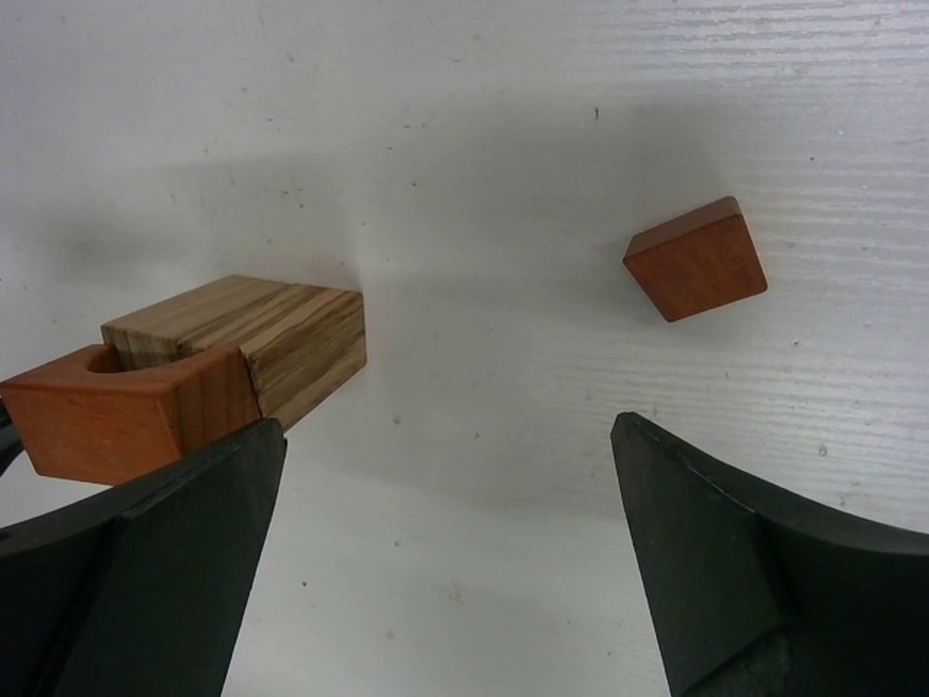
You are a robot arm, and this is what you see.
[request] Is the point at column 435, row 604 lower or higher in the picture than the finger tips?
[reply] Lower.
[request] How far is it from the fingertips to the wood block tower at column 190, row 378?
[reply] 6.4 cm.
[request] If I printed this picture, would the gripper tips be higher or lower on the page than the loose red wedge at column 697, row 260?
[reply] Lower.
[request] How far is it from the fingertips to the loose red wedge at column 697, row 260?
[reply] 7.6 cm.
